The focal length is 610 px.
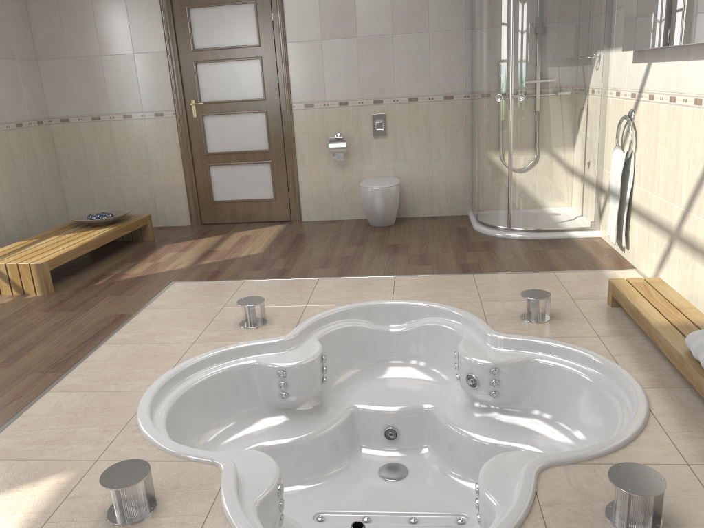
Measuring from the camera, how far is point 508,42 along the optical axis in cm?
432

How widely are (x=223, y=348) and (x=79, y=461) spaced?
0.92m

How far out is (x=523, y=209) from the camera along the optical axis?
15.1 feet

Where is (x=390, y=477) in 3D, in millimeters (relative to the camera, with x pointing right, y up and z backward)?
(187, -1045, -2985)

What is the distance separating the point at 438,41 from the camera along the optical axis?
5100 millimetres

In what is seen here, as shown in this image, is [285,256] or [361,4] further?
[361,4]

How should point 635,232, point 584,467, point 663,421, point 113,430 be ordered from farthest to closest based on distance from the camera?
1. point 635,232
2. point 113,430
3. point 663,421
4. point 584,467

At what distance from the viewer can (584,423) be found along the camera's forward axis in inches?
106

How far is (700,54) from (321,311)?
2.28 metres

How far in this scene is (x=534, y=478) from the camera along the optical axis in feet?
6.26

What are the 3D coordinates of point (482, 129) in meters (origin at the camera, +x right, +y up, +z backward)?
(1.01, 1.04, -4.70)

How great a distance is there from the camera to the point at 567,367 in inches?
108

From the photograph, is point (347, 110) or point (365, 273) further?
point (347, 110)

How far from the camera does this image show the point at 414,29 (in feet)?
16.7

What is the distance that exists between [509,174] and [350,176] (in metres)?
1.52

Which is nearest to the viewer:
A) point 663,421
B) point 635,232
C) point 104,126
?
point 663,421

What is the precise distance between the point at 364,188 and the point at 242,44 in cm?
167

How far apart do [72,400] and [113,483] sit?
0.93 m

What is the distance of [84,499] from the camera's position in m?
1.97

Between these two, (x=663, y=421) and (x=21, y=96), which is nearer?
(x=663, y=421)

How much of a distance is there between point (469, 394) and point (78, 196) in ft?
14.7

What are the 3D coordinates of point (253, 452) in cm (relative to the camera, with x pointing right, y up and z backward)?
(-36, -70, -225)

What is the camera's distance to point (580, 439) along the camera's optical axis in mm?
2703
